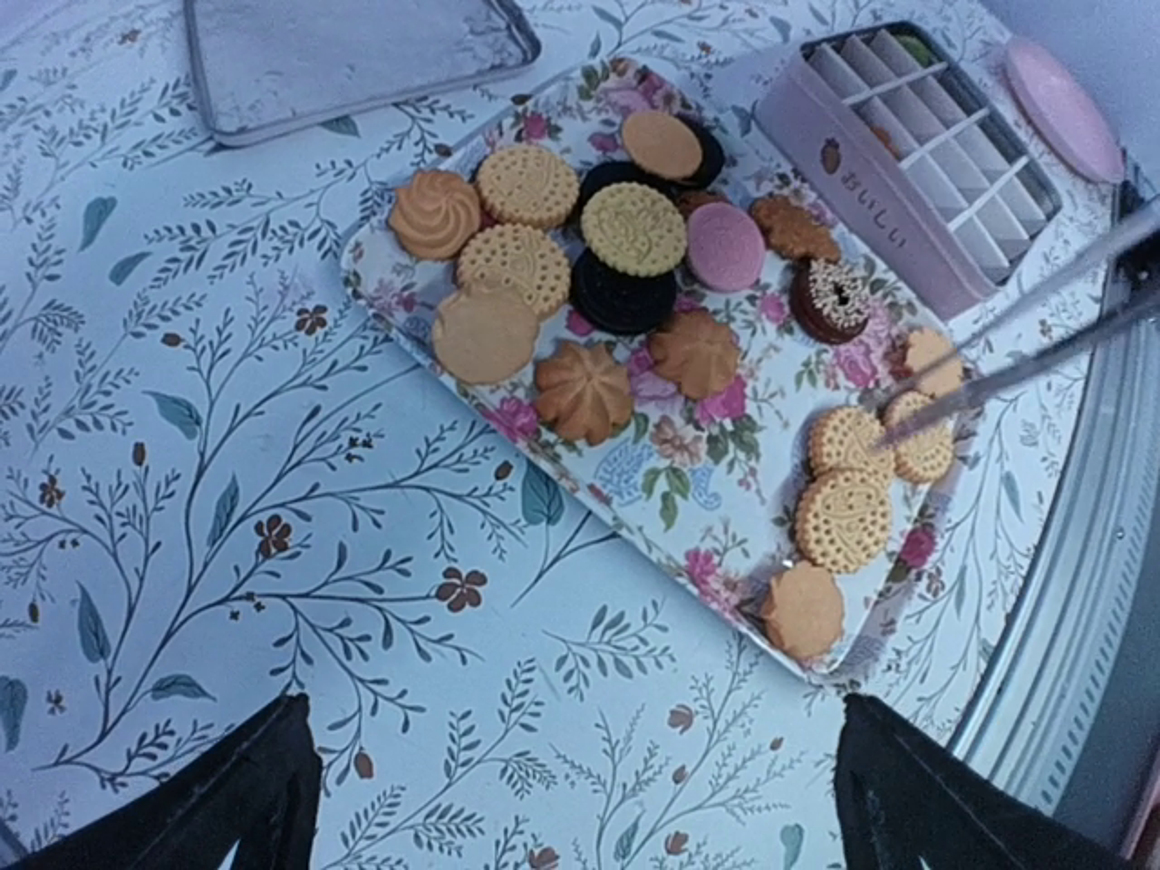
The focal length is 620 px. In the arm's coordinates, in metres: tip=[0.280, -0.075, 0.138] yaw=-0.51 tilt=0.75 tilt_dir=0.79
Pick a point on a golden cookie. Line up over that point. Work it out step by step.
Golden cookie: pixel (526, 182)
Where the gripper would land: (491, 657)
Error right in the picture ≈ 0.007 m
Error up in the picture ≈ 0.202 m
Picture right, in the arm's axes = (cos(yaw), sin(yaw)) = (cos(-0.51), sin(-0.51)) = (0.873, -0.488)
Picture up, in the arm's axes = (-sin(yaw), cos(yaw)) = (0.488, 0.873)
Move = error right * picture right + error up * picture up = 0.007 * (0.873, -0.488) + 0.202 * (0.488, 0.873) = (0.105, 0.173) m
New position = tip + move = (0.280, -0.075) + (0.105, 0.173) = (0.385, 0.098) m
Distance to move = sqrt(0.105^2 + 0.173^2) = 0.202 m
Lined up before moving (within 0.02 m)? 0.202 >= 0.02, so no
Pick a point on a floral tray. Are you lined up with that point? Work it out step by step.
Floral tray: pixel (702, 479)
Where the gripper would land: (491, 657)
Error right in the picture ≈ 0.088 m
Error up in the picture ≈ 0.072 m
Picture right, in the arm's axes = (cos(yaw), sin(yaw)) = (cos(-0.51), sin(-0.51)) = (0.873, -0.488)
Picture up, in the arm's axes = (-sin(yaw), cos(yaw)) = (0.488, 0.873)
Move = error right * picture right + error up * picture up = 0.088 * (0.873, -0.488) + 0.072 * (0.488, 0.873) = (0.112, 0.020) m
New position = tip + move = (0.280, -0.075) + (0.112, 0.020) = (0.392, -0.055) m
Distance to move = sqrt(0.112^2 + 0.020^2) = 0.114 m
Lined up (within 0.02 m)? 0.114 >= 0.02, so no
